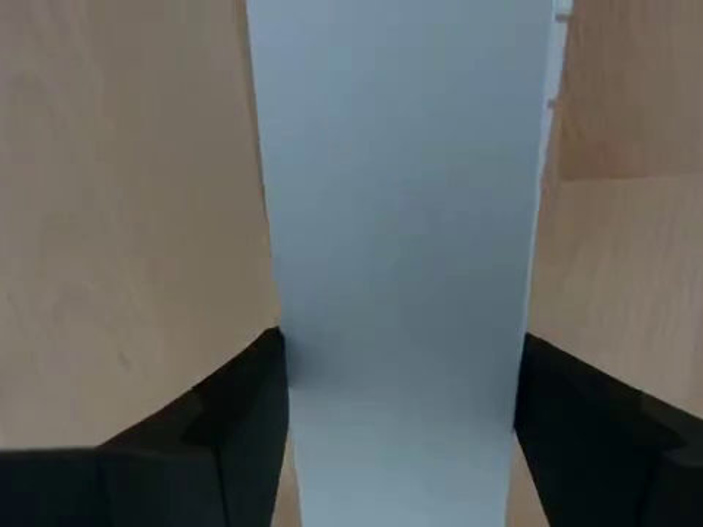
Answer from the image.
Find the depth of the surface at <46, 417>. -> That's 19.4 cm.
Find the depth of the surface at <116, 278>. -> That's 16.8 cm.
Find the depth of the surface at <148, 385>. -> That's 18.1 cm.
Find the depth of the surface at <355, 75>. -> That's 8.0 cm.
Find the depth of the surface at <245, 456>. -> That's 6.9 cm.
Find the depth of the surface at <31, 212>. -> That's 16.4 cm.
